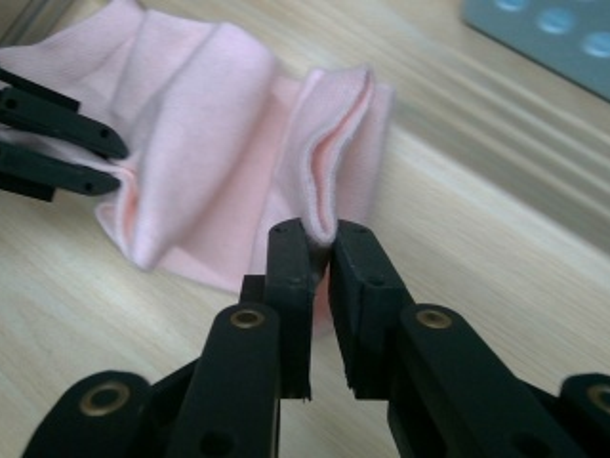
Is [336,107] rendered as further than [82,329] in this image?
No

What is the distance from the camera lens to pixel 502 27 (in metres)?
0.144

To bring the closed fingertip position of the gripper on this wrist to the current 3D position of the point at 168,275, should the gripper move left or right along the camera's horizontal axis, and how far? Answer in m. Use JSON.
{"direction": "left", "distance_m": 0.052}

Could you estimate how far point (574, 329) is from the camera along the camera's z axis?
0.449 feet

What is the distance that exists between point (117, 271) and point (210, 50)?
8.4cm

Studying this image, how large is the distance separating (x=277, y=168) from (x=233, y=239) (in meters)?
0.026

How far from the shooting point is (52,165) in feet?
0.373

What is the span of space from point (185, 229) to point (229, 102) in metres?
0.040

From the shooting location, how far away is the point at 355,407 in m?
0.137

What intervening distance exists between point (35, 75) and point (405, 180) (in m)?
0.133

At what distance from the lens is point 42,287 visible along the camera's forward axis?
14.9 cm

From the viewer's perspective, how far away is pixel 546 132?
0.483 feet

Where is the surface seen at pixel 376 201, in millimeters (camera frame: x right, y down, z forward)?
(25, -10, 147)

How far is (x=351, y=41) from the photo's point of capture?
157mm

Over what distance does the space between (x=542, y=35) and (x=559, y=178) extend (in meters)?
0.047

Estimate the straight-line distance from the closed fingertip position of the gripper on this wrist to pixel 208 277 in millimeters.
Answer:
37

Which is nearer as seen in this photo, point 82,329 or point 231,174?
point 231,174

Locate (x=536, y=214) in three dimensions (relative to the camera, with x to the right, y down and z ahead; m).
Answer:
(0.078, -0.005, 0.143)

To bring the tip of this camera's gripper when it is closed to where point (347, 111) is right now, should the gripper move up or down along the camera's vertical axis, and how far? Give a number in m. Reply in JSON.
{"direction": "up", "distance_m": 0.039}

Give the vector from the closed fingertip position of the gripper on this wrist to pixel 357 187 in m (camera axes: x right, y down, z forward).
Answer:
(0.014, -0.020, 0.022)

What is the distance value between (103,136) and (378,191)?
0.092 metres

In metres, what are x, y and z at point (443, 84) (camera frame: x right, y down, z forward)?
(0.050, -0.052, 0.152)

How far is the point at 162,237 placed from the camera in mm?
116

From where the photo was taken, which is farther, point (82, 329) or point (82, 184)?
point (82, 329)

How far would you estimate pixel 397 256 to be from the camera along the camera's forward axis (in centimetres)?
14.4
